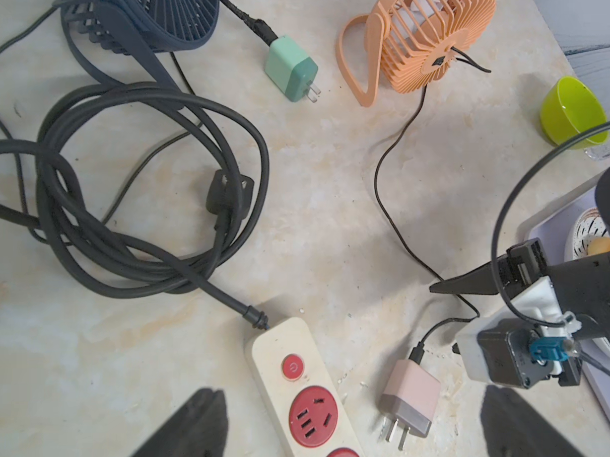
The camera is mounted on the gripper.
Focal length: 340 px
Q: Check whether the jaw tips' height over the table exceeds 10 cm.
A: yep
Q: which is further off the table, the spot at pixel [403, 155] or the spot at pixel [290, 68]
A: the spot at pixel [290, 68]
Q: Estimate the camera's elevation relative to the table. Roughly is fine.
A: approx. 29 cm
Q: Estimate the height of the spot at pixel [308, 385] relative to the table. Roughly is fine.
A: approx. 3 cm
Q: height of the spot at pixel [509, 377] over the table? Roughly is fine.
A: approx. 9 cm
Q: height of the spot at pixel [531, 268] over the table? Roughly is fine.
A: approx. 11 cm
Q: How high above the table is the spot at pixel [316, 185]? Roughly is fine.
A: approx. 0 cm
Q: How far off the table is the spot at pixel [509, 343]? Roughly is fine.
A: approx. 10 cm
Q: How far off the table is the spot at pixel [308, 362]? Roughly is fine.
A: approx. 3 cm
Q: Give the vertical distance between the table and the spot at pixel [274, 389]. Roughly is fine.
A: approx. 3 cm
